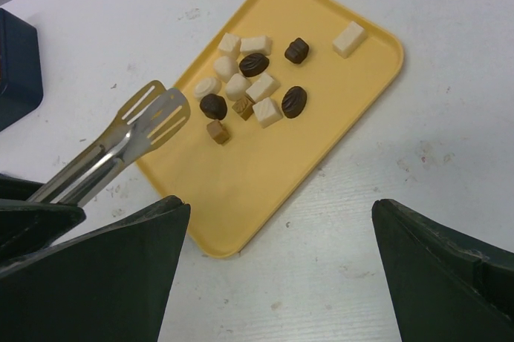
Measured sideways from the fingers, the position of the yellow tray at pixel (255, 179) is 0.030 metres to the left.
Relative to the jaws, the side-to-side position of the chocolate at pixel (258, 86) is 0.027 metres to the left.
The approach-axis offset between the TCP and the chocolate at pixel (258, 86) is 0.224 metres.
